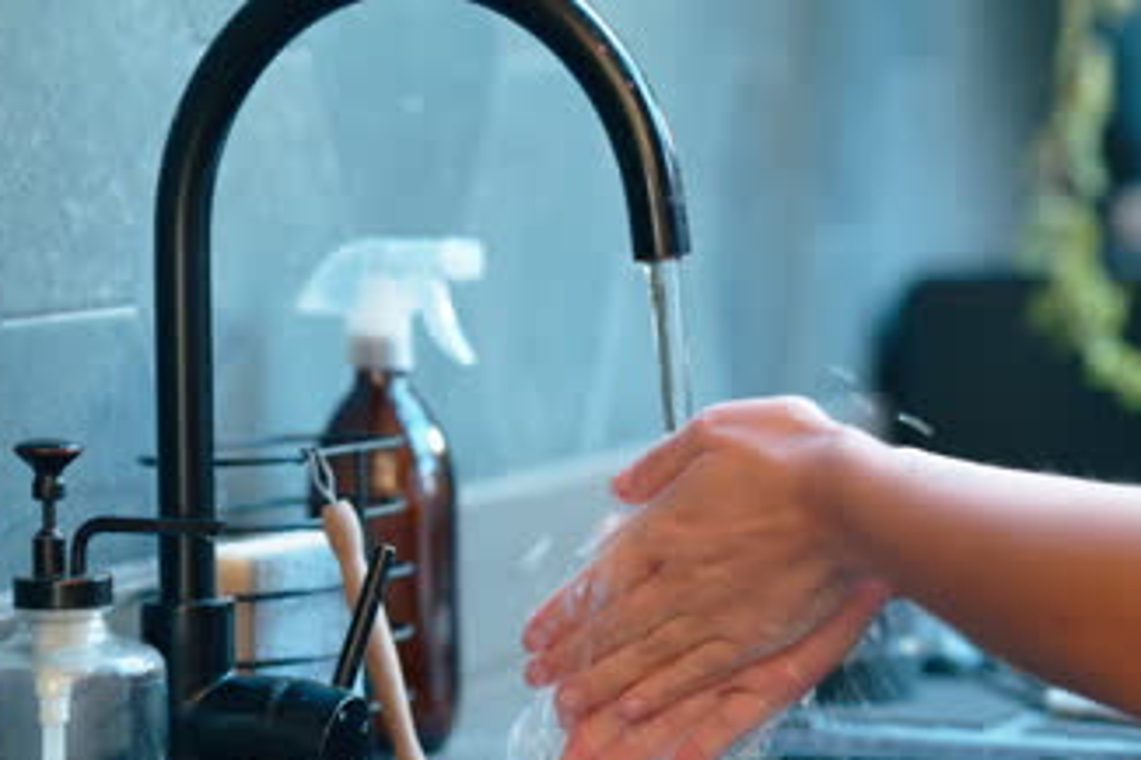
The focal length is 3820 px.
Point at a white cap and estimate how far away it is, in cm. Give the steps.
Position in the image: (393, 295)
Edge pixels: (299, 306), (481, 274)
Apparent size = sqrt((481 - 299)^2 + (306 - 274)^2) = 185 px
Physical size: about 8.3 cm
Depth = focal length * physical size / apparent size = 3820 * 8.3 / 185 = 171.4 cm
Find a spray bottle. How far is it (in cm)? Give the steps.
Position in the image: (407, 436)
Edge pixels: (383, 239), (432, 747)
Apparent size = sqrt((432 - 383)^2 + (747 - 239)^2) = 510 px
Physical size: about 23.1 cm
Depth = focal length * physical size / apparent size = 3820 * 23.1 / 510 = 173.0 cm
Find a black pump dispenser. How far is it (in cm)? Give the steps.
Position in the image: (68, 555)
Edge pixels: (57, 443), (85, 607)
Apparent size = sqrt((85 - 57)^2 + (607 - 443)^2) = 166 px
Physical size: about 6.4 cm
Depth = focal length * physical size / apparent size = 3820 * 6.4 / 166 = 147.3 cm
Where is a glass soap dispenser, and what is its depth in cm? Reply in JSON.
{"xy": [71, 726], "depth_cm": 147.7}
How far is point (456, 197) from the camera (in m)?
2.00
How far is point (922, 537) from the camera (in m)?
1.35
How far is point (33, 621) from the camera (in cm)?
146.6
